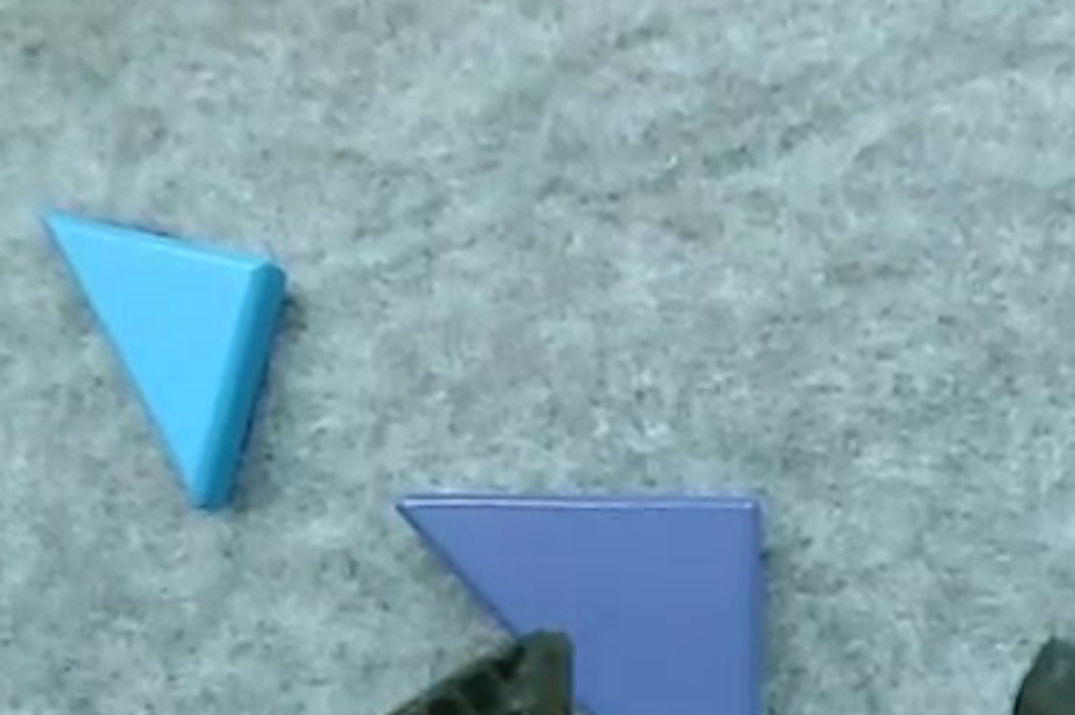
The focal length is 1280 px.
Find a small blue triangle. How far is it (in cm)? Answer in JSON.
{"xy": [188, 313], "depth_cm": 17.2}
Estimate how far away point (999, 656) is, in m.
0.164
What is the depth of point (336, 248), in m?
0.181
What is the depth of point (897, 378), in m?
0.170
